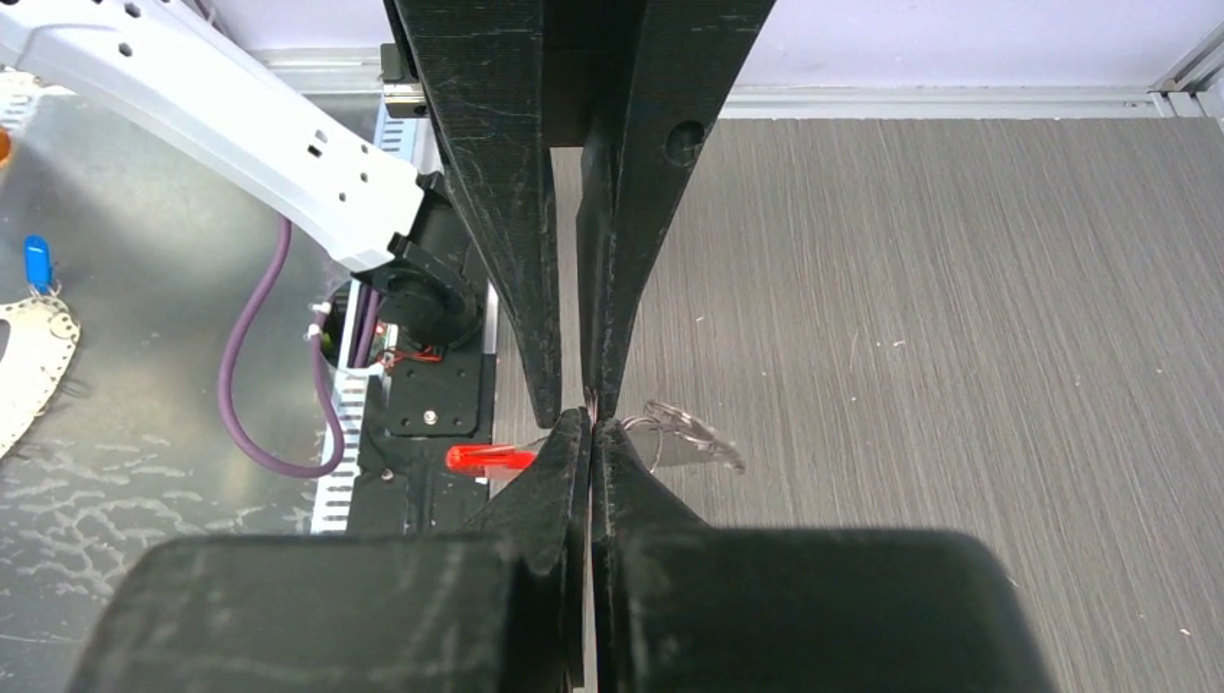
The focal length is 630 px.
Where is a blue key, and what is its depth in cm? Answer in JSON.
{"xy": [39, 277], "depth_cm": 51.3}
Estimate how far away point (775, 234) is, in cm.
55.6
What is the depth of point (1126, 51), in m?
0.642
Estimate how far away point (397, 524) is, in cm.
45.2
